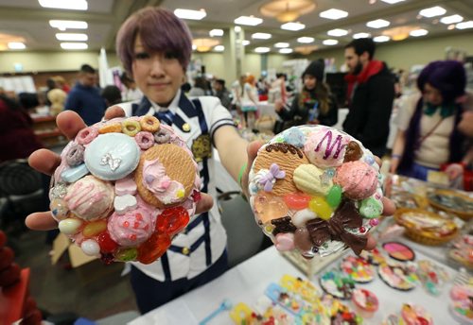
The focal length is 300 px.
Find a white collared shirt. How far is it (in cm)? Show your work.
Position in the image: (194, 234)
Edge pixels: (188, 278), (201, 96)
Size in the image = sqrt((201 - 188)^2 + (278 - 96)^2) = 182 px
Actual size: about 52.7 cm
Distance from the camera = focal length * actual size / size in the image = 300 * 52.7 / 182 = 86.9 cm
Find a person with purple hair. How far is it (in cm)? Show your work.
Position in the image: (197, 126)
Edge pixels: (151, 7), (194, 287)
Size in the image = sqrt((194 - 151)^2 + (287 - 7)^2) = 283 px
Actual size: about 77.4 cm
Distance from the camera = focal length * actual size / size in the image = 300 * 77.4 / 283 = 82.0 cm
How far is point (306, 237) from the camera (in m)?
0.481
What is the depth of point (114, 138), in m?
0.466
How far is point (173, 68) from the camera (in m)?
0.777
